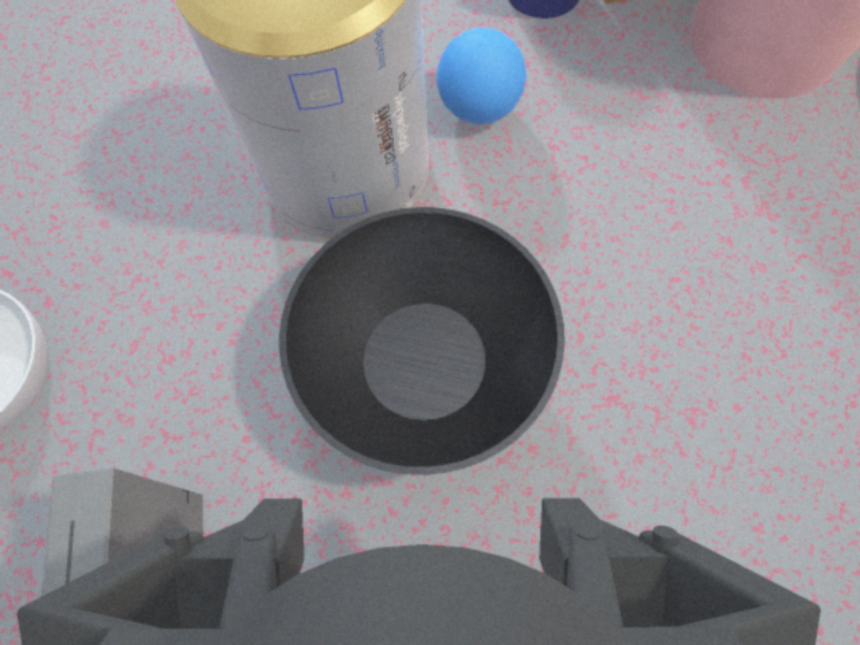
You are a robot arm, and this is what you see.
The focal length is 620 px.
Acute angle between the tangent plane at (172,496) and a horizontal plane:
90°
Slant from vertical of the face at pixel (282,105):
0°
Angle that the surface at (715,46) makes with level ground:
85°
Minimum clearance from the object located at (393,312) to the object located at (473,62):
2.4 inches
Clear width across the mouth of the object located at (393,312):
3.7 inches
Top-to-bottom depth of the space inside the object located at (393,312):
1.3 inches
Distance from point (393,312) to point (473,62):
4.3 inches
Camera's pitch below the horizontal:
68°
